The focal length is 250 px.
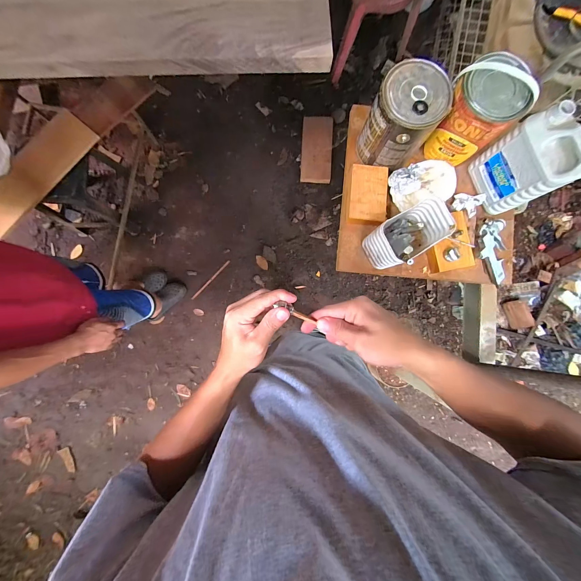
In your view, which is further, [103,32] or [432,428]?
[103,32]

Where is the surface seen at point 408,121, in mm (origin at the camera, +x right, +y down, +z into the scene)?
(269, -385, 568)

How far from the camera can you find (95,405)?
4.668ft

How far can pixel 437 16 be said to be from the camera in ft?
5.453

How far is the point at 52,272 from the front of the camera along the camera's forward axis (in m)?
0.726

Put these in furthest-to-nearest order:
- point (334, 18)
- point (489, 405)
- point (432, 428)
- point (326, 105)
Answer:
point (326, 105), point (334, 18), point (432, 428), point (489, 405)

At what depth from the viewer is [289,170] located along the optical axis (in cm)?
158.6

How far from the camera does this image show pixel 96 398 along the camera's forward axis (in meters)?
1.419

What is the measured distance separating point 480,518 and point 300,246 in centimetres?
143.1

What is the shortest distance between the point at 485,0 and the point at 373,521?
7.147 ft

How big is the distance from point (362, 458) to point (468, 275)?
724 millimetres

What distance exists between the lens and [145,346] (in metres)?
1.448

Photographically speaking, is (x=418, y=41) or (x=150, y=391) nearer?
(x=150, y=391)

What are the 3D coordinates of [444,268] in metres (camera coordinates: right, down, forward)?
(0.437, -0.062, 0.704)

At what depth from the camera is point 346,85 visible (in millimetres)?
1635

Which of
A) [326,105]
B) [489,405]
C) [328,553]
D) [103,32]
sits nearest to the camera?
[328,553]

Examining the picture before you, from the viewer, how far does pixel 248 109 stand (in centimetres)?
160.9

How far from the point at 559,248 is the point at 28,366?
2427mm

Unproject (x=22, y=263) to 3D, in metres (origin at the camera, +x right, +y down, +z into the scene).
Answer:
(-0.740, -0.075, 0.687)

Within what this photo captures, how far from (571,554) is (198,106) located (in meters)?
2.149

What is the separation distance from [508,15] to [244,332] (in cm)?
144.3

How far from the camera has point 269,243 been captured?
1.527 metres
